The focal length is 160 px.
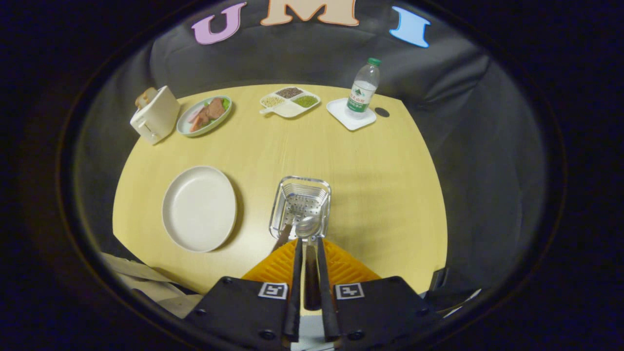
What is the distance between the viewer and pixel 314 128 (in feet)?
1.373

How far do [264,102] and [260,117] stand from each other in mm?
74

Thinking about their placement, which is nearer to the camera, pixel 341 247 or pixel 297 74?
pixel 341 247

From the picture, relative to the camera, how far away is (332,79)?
56.4 centimetres

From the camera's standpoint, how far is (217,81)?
53.5 centimetres

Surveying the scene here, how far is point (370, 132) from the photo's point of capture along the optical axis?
43.2 cm

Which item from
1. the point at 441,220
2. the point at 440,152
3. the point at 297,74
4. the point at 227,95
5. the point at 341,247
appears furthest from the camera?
the point at 440,152

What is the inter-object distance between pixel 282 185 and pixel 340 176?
0.159 metres

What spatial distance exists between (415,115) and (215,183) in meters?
0.885

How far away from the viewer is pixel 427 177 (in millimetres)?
382

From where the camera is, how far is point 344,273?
3.22 inches

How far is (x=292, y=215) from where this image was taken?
0.956ft

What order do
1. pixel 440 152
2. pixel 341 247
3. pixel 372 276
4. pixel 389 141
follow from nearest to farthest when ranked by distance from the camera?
1. pixel 372 276
2. pixel 341 247
3. pixel 389 141
4. pixel 440 152

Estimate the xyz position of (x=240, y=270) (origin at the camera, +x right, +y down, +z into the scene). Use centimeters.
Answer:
(-15.1, 20.4, 24.8)

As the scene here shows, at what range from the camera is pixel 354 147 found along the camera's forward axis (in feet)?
1.310

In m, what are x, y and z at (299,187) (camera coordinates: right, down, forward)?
(-0.027, 0.011, 0.265)

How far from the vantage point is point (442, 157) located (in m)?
0.645

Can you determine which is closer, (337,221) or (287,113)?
(337,221)

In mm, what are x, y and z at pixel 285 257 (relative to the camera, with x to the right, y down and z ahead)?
(-22, 63, 103)

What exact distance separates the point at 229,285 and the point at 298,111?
1.556 feet

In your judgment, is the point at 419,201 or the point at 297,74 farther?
the point at 297,74

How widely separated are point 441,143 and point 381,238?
72.5 cm
